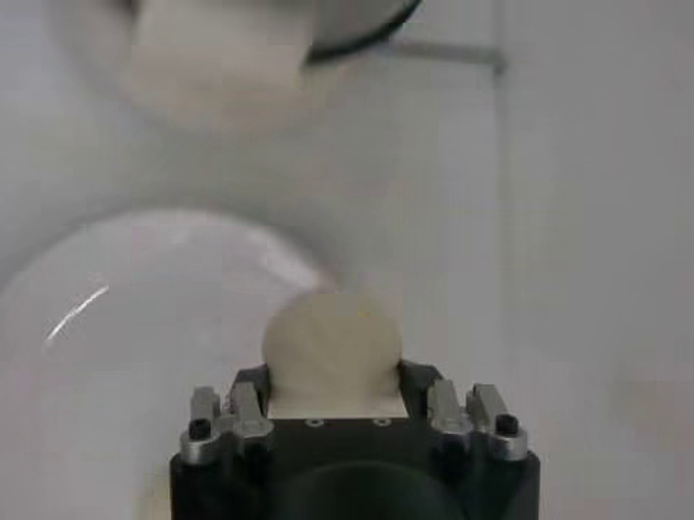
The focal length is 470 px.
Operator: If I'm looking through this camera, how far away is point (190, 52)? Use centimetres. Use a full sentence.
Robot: The distance from the camera to point (190, 52) is 21.4 cm.
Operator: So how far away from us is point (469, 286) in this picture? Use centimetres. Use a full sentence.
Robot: Point (469, 286) sits 51.5 cm from the camera.
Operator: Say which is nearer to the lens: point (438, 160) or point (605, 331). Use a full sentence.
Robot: Out of point (438, 160) and point (605, 331), closest to the camera is point (605, 331).
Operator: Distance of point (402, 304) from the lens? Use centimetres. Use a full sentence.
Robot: The picture puts point (402, 304) at a depth of 47.6 cm.
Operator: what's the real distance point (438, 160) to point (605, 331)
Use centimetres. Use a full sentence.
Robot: A string stretched from point (438, 160) to point (605, 331) would measure 23.4 cm.
